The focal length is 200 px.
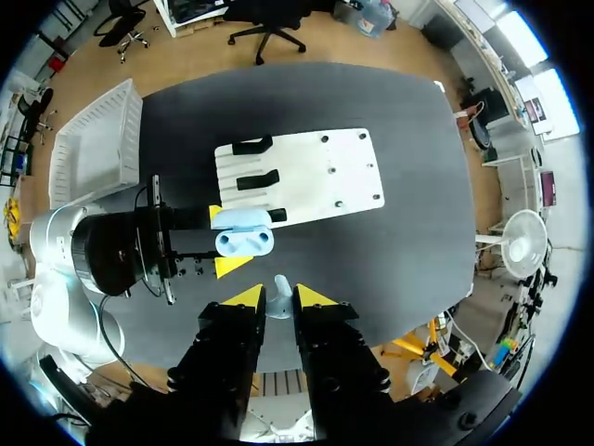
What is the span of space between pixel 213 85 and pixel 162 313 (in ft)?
1.624

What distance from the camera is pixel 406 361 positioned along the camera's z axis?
1.171m

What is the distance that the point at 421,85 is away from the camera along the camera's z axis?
368 mm

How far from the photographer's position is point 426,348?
606mm

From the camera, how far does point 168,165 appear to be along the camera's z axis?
1.058ft

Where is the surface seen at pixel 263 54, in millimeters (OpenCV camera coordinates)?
(-166, -1178, 1064)

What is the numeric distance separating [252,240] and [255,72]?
37.3 cm

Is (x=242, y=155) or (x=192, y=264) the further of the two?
(x=242, y=155)

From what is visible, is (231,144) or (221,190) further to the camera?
(221,190)

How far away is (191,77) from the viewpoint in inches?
40.85

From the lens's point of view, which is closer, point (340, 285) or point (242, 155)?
point (242, 155)

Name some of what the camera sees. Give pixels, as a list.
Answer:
- earbud (279,306)

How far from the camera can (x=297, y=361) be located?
0.343 metres

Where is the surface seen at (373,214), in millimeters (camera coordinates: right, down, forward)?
(168, -4, 351)

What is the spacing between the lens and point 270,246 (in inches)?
6.33

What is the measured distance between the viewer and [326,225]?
34.3 centimetres

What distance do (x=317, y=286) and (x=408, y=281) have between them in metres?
0.218

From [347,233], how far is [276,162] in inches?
7.12
